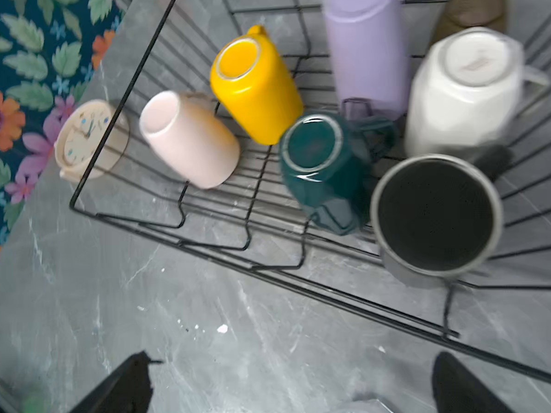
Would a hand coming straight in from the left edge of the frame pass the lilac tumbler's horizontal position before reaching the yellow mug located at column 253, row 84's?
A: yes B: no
B
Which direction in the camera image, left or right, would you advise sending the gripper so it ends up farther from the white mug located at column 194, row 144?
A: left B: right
B
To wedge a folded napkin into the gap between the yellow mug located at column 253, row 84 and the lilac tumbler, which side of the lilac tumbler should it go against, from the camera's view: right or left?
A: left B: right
A
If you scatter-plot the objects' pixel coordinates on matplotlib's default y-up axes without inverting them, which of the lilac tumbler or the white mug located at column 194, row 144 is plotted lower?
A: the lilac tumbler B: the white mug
A
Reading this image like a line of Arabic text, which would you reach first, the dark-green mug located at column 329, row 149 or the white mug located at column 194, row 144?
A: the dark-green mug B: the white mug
A
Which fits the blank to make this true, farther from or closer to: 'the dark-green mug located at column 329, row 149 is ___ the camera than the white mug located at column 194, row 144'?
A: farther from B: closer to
B
